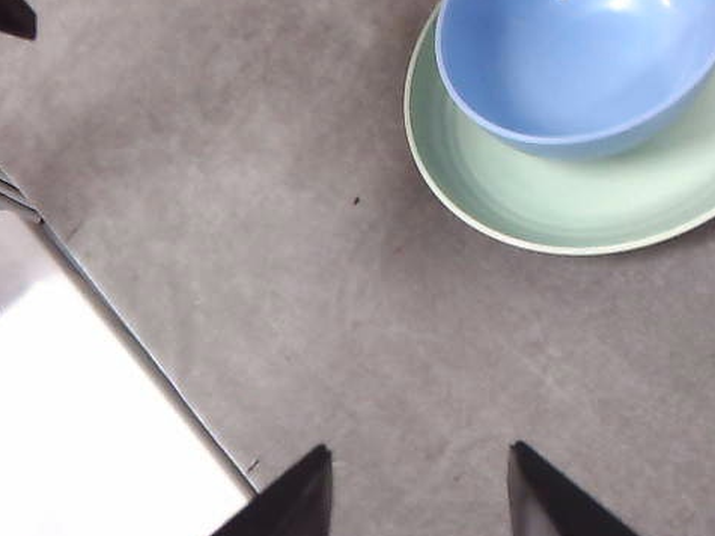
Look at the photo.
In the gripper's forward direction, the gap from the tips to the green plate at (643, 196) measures 8.8 inches.
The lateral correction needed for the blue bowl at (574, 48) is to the right.
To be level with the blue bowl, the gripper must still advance 11.2 inches.
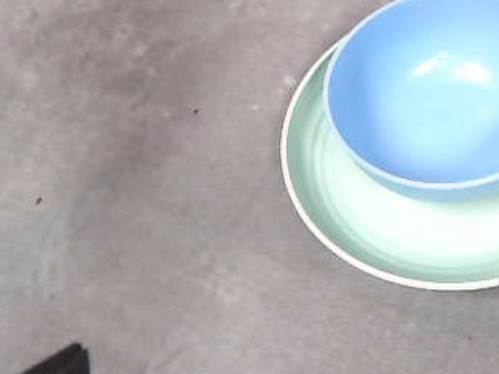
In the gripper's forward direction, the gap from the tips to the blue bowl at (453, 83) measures 13.3 inches.
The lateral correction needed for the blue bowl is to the right.
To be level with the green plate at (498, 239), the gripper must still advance 9.8 inches.
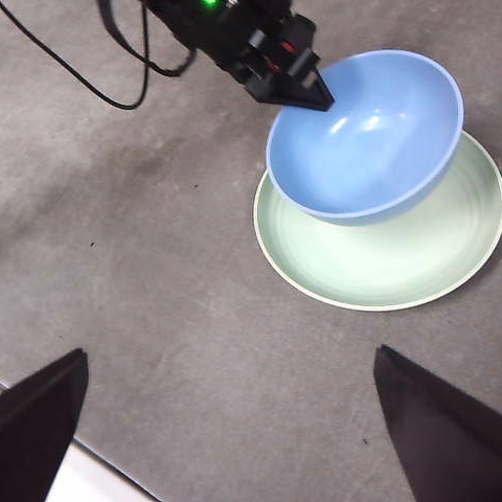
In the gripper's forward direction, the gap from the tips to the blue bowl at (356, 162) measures 11.6 inches.
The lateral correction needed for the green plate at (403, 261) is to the right.
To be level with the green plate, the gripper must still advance 9.8 inches.
